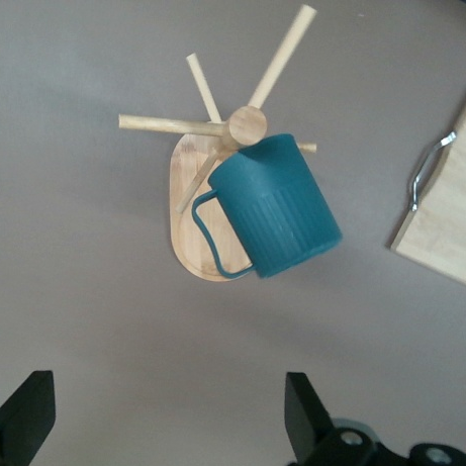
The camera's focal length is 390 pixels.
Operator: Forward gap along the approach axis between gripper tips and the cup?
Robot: 0.137 m
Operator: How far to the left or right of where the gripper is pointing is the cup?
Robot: right by 0.064 m
